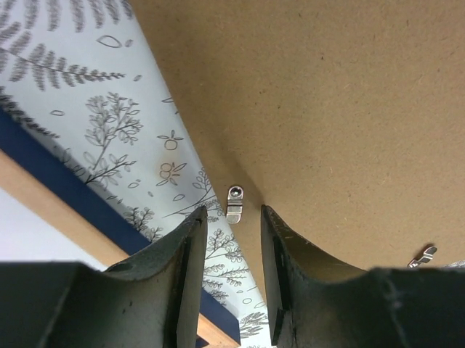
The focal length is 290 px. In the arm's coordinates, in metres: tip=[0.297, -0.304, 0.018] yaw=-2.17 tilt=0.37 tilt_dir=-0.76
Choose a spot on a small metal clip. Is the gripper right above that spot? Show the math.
Small metal clip: at (236, 192)
Where the gripper would land: (232, 207)
Offset right in the image ≈ 0.002 m
Offset up in the image ≈ 0.009 m
Image right, in the arm's axes = (cos(yaw), sin(yaw)) = (cos(-2.17), sin(-2.17)) = (-0.564, -0.826)
Image up, in the arm's axes = (-sin(yaw), cos(yaw)) = (0.826, -0.564)
Move = offset right × image right + offset up × image up = 0.002 × (-0.564, -0.826) + 0.009 × (0.826, -0.564) = (0.006, -0.007) m
New position = tip + move = (0.297, -0.304) + (0.006, -0.007) = (0.303, -0.311) m
Distance to move = √(0.006² + (-0.007)²) = 0.009 m
Lined up (within 0.02 m)? 0.009 < 0.02, so yes
